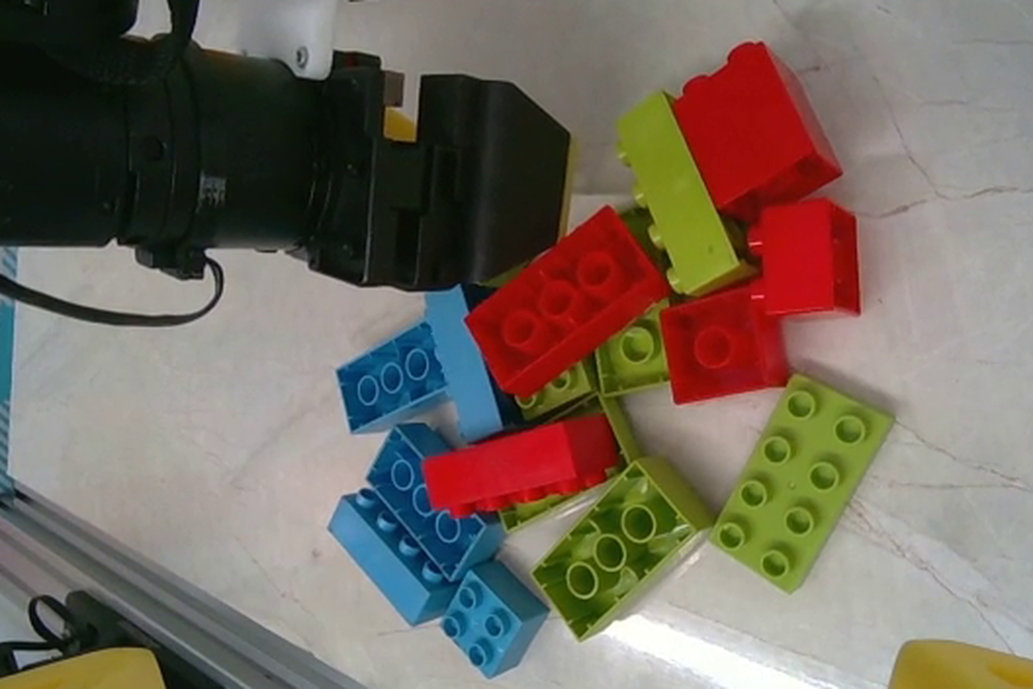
If you edit the photo so the red lego located at (x=595, y=280) and the lime brick located at (x=822, y=437) trade places, would the lime brick located at (x=822, y=437) then be on the left or right of the red lego located at (x=595, y=280)?
(A) left
(B) right
Answer: (A)
Looking from the camera, on which side of the red lego located at (x=595, y=280) would you fail to find the lime brick located at (x=822, y=437), right or left?
(A) left
(B) right
Answer: (A)
